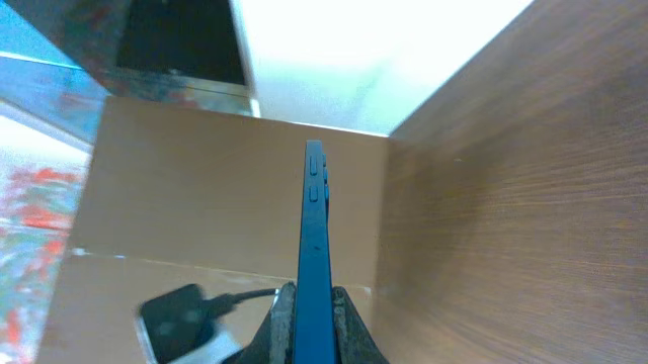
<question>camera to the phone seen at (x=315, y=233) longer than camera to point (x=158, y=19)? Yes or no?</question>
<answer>no</answer>
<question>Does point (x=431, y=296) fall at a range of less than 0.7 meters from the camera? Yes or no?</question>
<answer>yes</answer>
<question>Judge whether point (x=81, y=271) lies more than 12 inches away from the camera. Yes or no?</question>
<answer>yes</answer>
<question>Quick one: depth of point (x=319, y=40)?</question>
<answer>The camera is 549 millimeters from point (x=319, y=40).</answer>
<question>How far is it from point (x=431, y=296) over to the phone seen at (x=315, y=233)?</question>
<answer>506 millimeters</answer>
